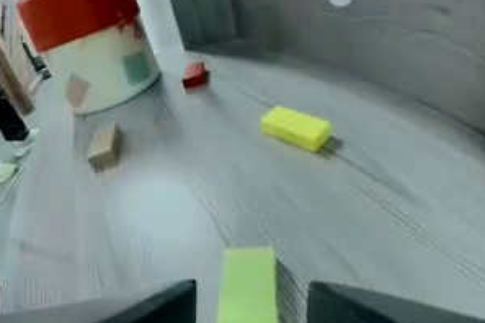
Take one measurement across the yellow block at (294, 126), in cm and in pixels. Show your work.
Real span ≈ 6.8 cm
Opposite edges: (263, 115), (329, 140)
Span in pixels = √((329 − 263)² + (140 − 115)²) = 71 px
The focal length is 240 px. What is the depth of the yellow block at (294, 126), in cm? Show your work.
Distance = focal length × real span ÷ span in pixels = 240 × 6.8 ÷ 71 = 23.0 cm
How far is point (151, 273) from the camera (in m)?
0.15
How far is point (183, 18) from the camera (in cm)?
46.2
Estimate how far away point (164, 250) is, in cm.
15.9
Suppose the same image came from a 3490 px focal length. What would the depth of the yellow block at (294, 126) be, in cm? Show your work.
Distance = focal length × real span ÷ span in pixels = 3490 × 6.8 ÷ 71 = 334.3 cm
